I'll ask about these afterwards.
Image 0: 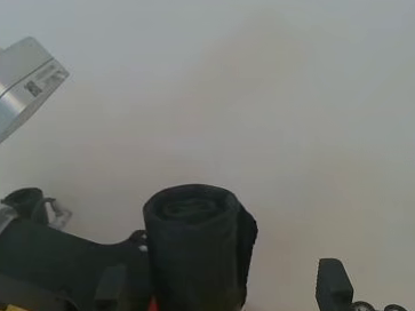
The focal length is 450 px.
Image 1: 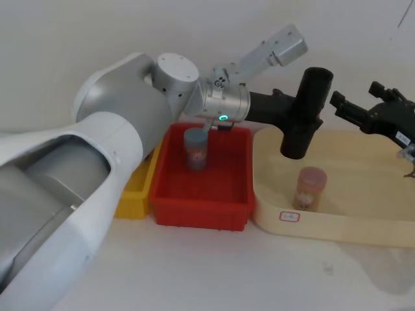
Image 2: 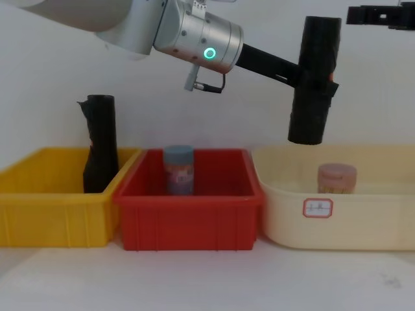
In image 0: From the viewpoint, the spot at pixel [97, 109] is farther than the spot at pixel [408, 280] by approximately 138 mm.
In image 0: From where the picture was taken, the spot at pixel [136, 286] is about 212 mm away.
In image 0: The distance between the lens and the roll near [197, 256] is 185 mm.
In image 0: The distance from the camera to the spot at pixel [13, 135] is 574 mm.
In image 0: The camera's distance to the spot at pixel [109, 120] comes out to 469 mm.
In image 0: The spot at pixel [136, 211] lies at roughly 490 mm from the camera.
